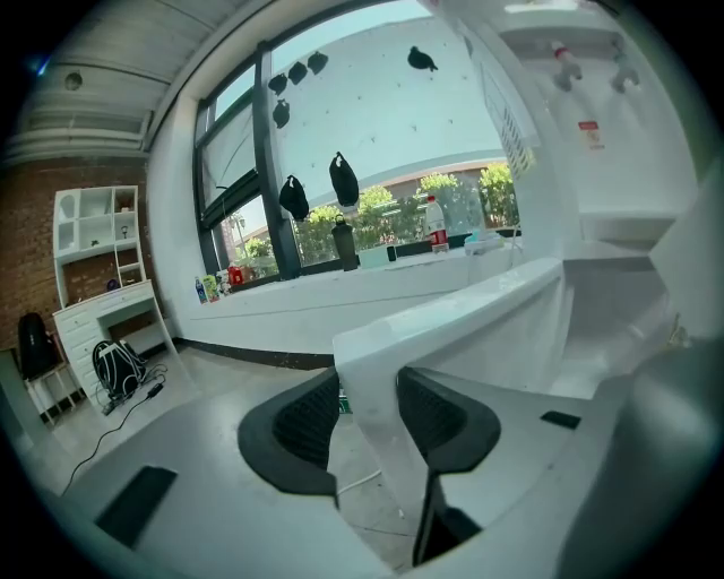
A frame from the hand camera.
Estimate how far the spot at (x=401, y=147) lies from the spot at (x=259, y=321) in the physical scene. Measure in centimeters. Answer in JSON. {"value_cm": 103.8}
Estimate how far the spot at (x=352, y=222) lies from the spot at (x=371, y=287) in the physical scene. Measure in centimeters. Answer in JSON. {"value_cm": 46.4}
Estimate how far the spot at (x=276, y=296) lies from the spot at (x=240, y=296) in the physical scene. Measure in centimeters. Answer in JSON. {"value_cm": 26.5}
